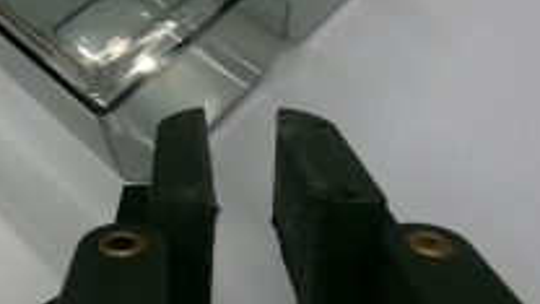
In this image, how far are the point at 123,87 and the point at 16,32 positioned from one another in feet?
0.089

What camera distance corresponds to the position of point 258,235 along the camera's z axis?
0.144m

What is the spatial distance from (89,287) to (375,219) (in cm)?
3.7

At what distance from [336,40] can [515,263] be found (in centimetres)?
7.7

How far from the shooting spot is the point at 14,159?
0.148 meters

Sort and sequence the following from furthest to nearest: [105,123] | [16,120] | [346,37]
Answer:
[346,37], [16,120], [105,123]

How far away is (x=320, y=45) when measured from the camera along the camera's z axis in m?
0.173

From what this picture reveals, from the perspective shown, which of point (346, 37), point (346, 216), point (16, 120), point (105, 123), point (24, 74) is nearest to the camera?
point (346, 216)

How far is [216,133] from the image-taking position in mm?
156

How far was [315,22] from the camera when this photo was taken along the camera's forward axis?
0.171 m

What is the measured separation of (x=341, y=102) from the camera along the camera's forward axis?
0.164m

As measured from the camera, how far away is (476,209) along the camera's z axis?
0.496 ft

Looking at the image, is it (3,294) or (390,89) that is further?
(390,89)

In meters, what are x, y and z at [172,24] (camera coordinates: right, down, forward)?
(-0.020, -0.026, 0.114)

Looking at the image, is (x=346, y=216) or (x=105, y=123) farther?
(x=105, y=123)

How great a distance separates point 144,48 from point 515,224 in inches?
3.99

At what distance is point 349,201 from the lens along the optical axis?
75 mm

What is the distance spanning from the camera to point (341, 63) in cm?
17.0

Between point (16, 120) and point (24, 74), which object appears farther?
point (16, 120)

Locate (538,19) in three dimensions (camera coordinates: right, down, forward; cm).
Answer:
(8.1, -4.1, 18.2)

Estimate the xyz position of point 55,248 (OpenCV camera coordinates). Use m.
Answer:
(-0.054, 0.024, 0.137)

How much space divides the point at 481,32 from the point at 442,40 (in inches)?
0.49
